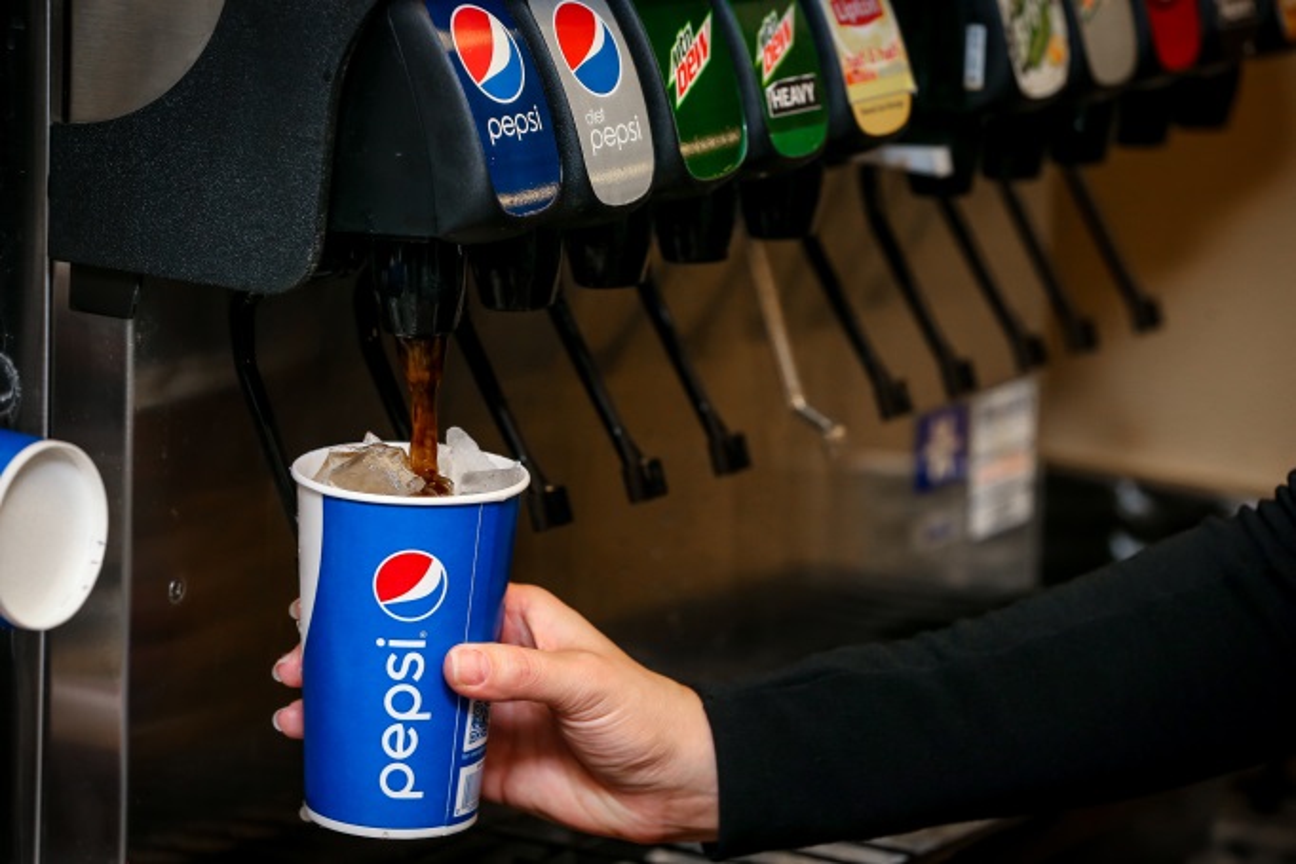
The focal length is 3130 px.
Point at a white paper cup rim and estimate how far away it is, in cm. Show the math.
Position in the image: (327, 490)
Opposite edges: (293, 475), (523, 490)
Size in the image = sqrt((523 - 293)**2 + (490 - 475)**2) = 230 px
Real size ~ 8.9 cm
Depth = focal length * real size / size in the image = 3130 * 8.9 / 230 = 121.1 cm
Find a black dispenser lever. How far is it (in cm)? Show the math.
Position in the image: (911, 291)
Opposite edges: (859, 169), (962, 394)
Size in the image = sqrt((962 - 859)**2 + (394 - 169)**2) = 247 px
Real size ~ 13.5 cm
Depth = focal length * real size / size in the image = 3130 * 13.5 / 247 = 171.1 cm
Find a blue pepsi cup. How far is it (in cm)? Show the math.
Position in the image: (396, 650)
Opposite edges: (388, 836), (403, 498)
Size in the image = sqrt((403 - 388)**2 + (836 - 498)**2) = 338 px
Real size ~ 12.9 cm
Depth = focal length * real size / size in the image = 3130 * 12.9 / 338 = 119.5 cm
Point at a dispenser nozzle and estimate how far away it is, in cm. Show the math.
Position in the image: (419, 287)
Opposite edges: (400, 242), (439, 335)
Size in the image = sqrt((439 - 400)**2 + (335 - 242)**2) = 101 px
Real size ~ 4.0 cm
Depth = focal length * real size / size in the image = 3130 * 4.0 / 101 = 124.0 cm
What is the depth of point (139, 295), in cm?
130.4
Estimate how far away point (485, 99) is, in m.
1.19
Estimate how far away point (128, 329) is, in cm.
131.0
